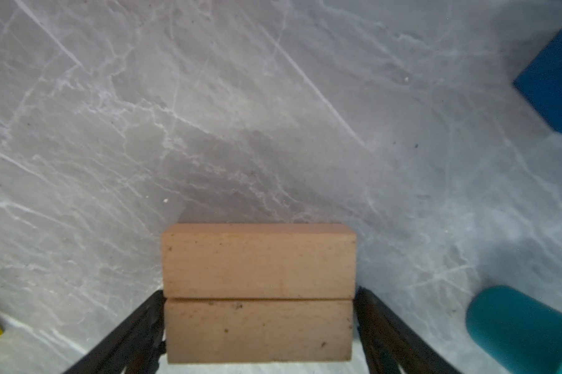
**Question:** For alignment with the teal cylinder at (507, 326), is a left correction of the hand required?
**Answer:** No.

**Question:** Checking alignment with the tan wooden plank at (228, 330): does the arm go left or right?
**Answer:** left

